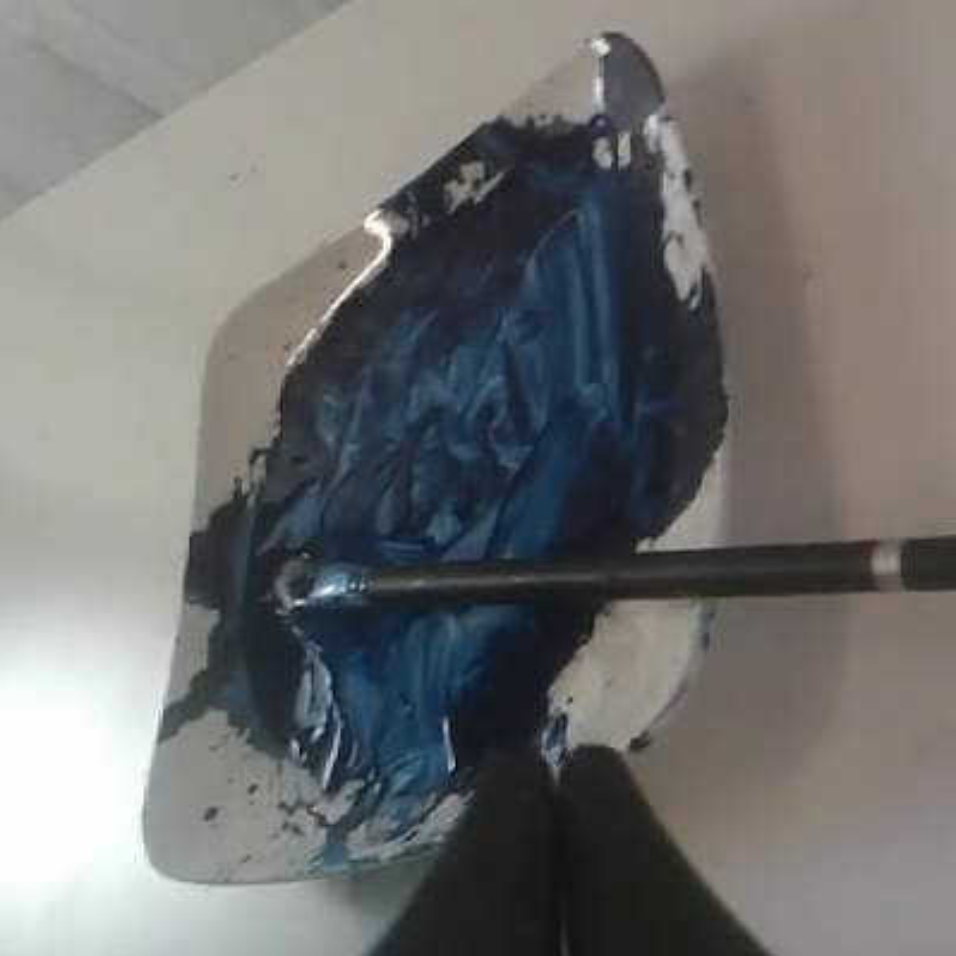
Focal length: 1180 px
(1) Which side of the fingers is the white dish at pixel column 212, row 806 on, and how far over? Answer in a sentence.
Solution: To be in line with the white dish at pixel column 212, row 806, the fingertips should slide 10.0 cm left.
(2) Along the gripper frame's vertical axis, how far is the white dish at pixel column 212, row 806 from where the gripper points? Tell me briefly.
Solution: Go 14.1 cm down.
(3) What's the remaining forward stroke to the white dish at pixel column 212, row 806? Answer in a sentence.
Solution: Projected onto the approach axis, the distance from the fingertips to the white dish at pixel column 212, row 806 comes to 22.0 cm.
